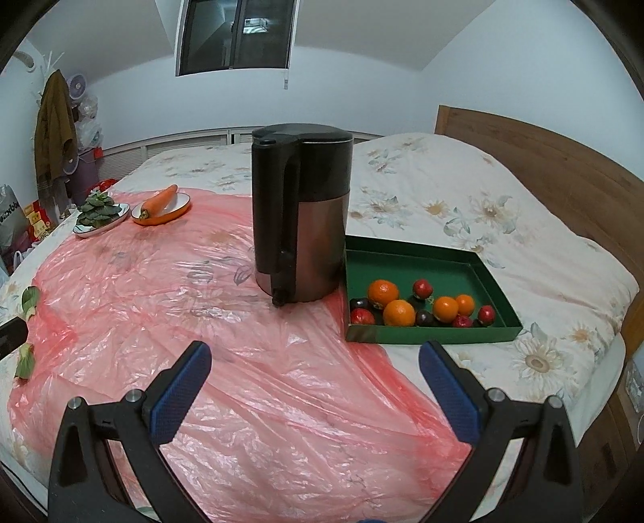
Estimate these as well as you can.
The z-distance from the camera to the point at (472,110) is 1.095 meters.
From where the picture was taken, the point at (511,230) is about 0.551 meters away.
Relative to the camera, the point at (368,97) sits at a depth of 1.673 meters.
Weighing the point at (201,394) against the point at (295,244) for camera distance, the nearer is the point at (201,394).
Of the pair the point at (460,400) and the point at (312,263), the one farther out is the point at (312,263).
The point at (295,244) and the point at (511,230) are 0.654 meters apart.
